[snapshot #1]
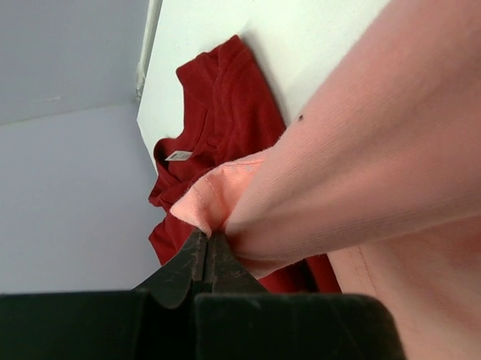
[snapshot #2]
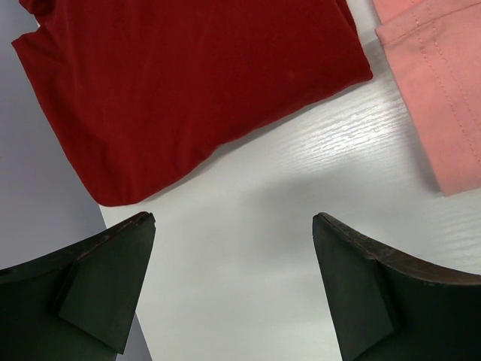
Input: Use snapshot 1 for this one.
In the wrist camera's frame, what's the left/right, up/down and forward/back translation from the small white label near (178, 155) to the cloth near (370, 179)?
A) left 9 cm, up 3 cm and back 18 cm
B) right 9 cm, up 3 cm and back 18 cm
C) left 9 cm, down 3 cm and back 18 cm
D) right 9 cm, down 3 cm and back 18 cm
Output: D
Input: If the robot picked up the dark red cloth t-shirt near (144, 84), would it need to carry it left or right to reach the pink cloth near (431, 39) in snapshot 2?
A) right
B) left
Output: A
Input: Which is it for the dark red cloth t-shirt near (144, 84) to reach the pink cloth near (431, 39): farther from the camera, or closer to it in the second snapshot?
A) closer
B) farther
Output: A
